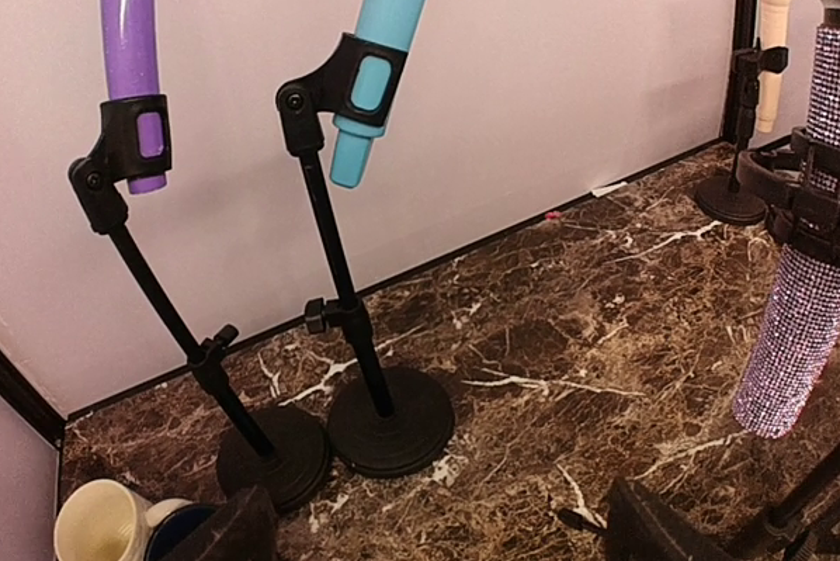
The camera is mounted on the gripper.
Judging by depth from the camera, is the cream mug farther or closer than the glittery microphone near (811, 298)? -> farther
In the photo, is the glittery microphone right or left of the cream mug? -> right
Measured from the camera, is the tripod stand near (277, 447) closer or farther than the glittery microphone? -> farther
